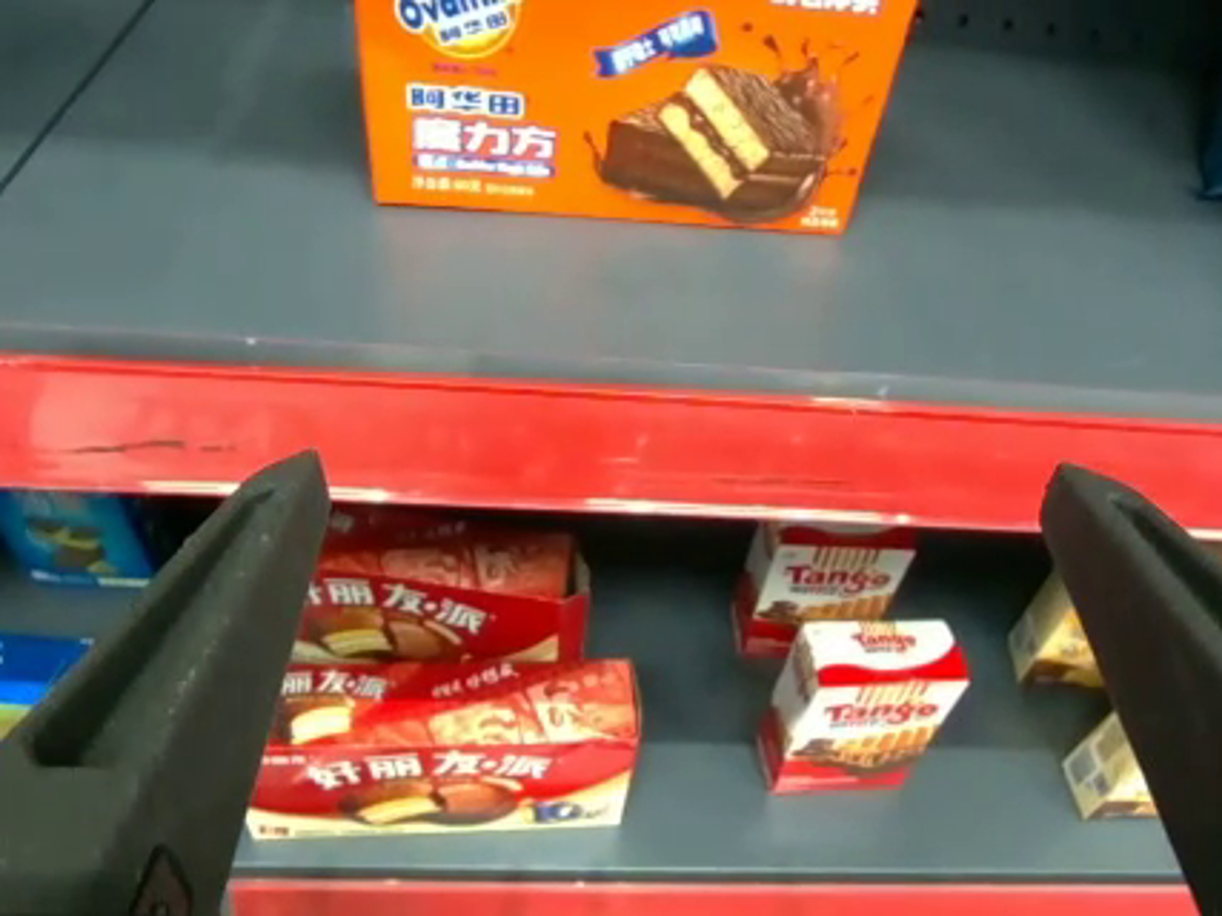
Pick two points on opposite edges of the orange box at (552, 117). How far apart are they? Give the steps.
Actual size ≈ 17.7 cm
Edge pixels: (367, 117), (880, 117)
Size in pixels = 880 − 367 = 513 px
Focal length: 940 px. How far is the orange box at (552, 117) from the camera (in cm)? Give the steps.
Distance = focal length × actual size ÷ size in pixels = 940 × 17.7 ÷ 513 = 32.4 cm
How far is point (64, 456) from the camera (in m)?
0.286
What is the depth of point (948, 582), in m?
0.782
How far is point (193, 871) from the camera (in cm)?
8.3
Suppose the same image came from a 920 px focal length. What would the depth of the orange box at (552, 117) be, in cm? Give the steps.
Distance = focal length × actual size ÷ size in pixels = 920 × 17.7 ÷ 513 = 31.7 cm
